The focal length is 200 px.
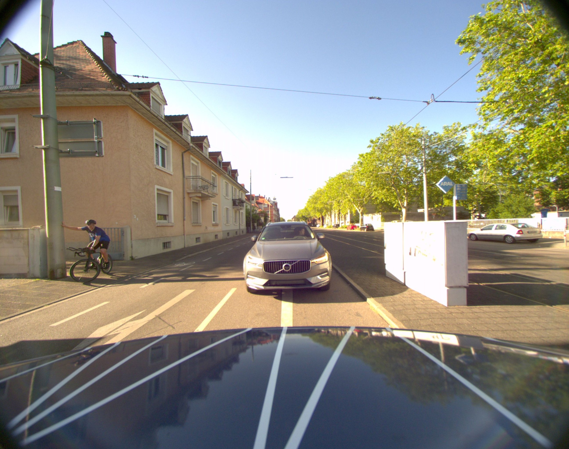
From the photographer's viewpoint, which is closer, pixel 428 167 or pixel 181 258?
pixel 181 258

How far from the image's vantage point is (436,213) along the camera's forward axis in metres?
40.9

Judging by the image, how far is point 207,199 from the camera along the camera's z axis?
663 inches

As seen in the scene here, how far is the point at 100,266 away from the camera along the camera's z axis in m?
6.67

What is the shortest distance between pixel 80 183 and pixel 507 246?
80.6 feet

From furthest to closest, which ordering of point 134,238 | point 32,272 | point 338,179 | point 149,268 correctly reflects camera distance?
point 338,179, point 134,238, point 149,268, point 32,272

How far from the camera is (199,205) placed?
16710 millimetres

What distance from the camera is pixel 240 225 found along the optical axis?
30370 mm

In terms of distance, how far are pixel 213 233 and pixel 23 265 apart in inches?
536

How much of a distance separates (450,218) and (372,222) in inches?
617

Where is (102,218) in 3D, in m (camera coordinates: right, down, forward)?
(-8.48, -0.40, 9.24)

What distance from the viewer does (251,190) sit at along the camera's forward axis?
127 feet

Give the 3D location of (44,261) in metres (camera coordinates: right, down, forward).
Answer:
(-7.19, 1.05, 5.97)

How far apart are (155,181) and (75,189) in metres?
3.18

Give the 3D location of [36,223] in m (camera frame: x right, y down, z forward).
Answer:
(-11.50, -0.13, 9.24)

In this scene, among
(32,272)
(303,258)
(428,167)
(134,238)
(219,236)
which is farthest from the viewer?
(428,167)

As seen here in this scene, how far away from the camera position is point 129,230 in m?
9.25

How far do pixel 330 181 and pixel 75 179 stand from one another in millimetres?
56765

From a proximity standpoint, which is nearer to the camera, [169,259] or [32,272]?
[32,272]

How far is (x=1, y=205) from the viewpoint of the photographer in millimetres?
9419

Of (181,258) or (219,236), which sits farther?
(219,236)

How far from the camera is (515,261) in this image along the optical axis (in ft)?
23.7

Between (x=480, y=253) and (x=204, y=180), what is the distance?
16768 mm
